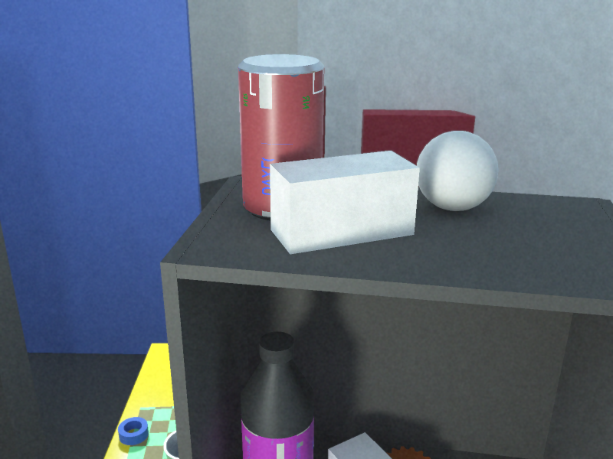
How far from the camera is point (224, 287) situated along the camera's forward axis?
577 millimetres

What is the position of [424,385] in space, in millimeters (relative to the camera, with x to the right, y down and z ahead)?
(124, 163, 671)

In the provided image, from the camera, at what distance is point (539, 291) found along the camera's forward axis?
1.357ft

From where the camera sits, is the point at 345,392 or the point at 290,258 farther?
the point at 345,392

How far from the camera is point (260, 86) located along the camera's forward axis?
0.47 metres

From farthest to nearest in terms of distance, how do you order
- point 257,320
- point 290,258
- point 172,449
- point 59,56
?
point 59,56 > point 172,449 > point 257,320 > point 290,258

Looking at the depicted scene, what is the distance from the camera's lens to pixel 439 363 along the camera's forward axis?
0.66 metres

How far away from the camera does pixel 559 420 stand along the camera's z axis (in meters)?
0.63

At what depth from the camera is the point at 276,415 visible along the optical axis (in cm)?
54.3

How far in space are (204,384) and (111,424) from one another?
6.773 ft

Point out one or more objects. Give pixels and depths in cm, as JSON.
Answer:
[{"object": "can", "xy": [277, 120], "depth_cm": 47.6}]

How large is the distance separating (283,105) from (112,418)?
224.5 cm

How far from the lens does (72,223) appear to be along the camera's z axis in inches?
100.63

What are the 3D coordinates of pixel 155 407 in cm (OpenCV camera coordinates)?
(-28.9, 34.1, 122.8)

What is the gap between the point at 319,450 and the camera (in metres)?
0.70

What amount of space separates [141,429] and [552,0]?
9.583ft

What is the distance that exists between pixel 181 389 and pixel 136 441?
0.72 m

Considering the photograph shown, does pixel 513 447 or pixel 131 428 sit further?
pixel 131 428
